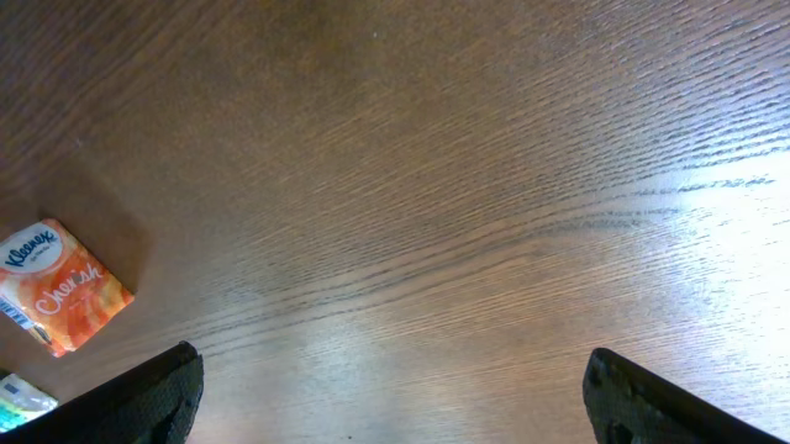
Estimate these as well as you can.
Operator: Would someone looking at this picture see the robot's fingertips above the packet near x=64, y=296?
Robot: no
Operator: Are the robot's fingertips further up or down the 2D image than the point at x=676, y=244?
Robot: down
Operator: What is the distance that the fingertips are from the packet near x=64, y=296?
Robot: approx. 26 cm
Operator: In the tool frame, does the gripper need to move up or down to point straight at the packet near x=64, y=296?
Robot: down
